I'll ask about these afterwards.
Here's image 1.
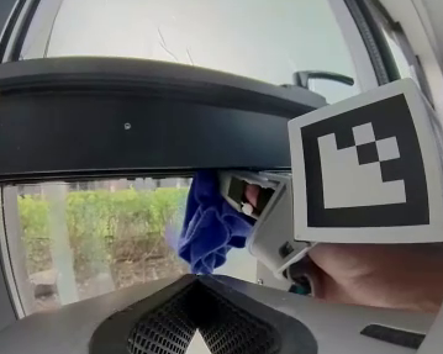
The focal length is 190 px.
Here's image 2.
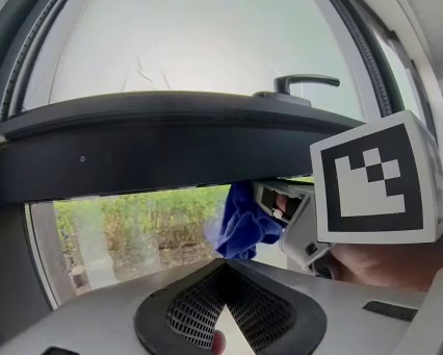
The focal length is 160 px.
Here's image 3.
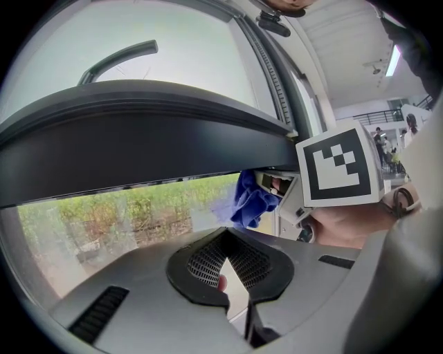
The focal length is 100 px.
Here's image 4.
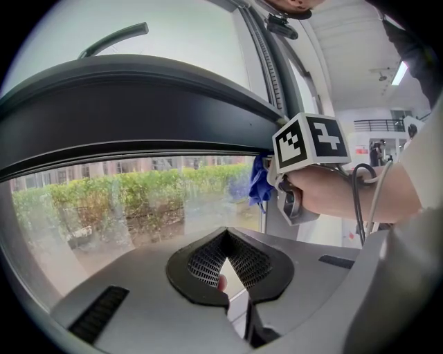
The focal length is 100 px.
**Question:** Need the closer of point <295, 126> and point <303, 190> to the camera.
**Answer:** point <295, 126>

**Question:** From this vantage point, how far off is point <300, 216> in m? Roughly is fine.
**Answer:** ~0.16 meters

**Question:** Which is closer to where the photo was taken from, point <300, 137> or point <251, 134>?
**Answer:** point <300, 137>

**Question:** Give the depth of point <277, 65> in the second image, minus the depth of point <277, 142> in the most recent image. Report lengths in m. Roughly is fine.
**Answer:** 0.13 meters

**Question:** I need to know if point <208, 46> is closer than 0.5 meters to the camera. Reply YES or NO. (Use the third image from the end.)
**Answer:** YES

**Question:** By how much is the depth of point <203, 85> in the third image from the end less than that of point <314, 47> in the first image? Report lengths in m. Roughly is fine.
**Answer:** 0.16 meters

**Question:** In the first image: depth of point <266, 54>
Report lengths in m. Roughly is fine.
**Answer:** ~0.31 meters

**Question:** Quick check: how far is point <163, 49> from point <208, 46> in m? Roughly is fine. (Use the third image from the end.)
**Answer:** ~0.08 meters

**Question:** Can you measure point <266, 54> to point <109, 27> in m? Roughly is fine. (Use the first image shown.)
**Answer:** ~0.26 meters

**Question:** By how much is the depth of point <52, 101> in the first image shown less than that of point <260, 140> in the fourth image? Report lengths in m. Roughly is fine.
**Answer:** 0.08 meters

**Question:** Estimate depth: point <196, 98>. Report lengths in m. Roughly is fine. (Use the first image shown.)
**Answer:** ~0.17 meters

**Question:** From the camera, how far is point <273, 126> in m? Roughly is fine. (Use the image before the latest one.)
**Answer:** ~0.19 meters

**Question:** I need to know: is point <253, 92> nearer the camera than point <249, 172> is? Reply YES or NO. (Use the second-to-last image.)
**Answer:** NO

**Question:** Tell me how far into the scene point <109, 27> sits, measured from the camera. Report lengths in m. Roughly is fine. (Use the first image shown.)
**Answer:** ~0.18 meters

